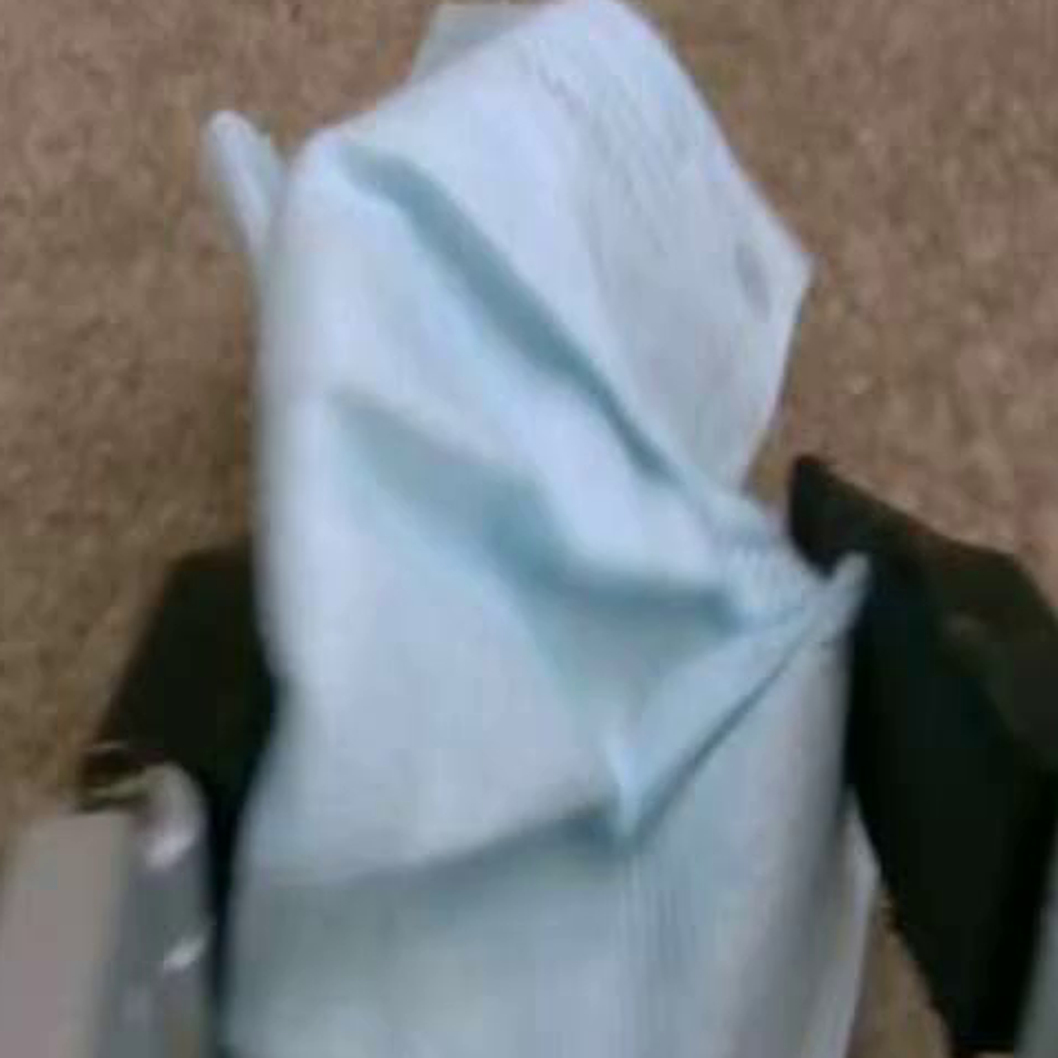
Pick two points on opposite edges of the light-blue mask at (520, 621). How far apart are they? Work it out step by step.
True size ~ 6.1 cm
Edges: (262, 628), (857, 614)
Size in pixels = sqrt((857 - 262)**2 + (628 - 614)**2) = 595 px
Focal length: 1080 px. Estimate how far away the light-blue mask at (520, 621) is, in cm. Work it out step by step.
Distance from the camera = focal length * true size / size in pixels = 1080 * 6.1 / 595 = 11.1 cm
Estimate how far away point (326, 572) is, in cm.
10.3
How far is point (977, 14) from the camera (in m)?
0.20
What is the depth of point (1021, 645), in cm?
9.1
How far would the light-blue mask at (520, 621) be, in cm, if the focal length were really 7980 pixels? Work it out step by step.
Distance from the camera = focal length * true size / size in pixels = 7980 * 6.1 / 595 = 81.8 cm
